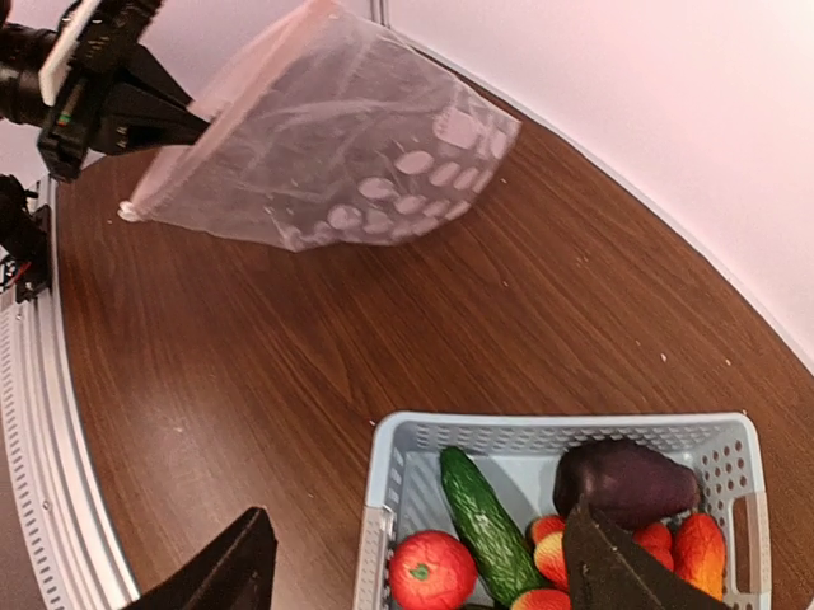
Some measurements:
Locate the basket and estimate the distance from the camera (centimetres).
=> x=382, y=508, 24.7 centimetres
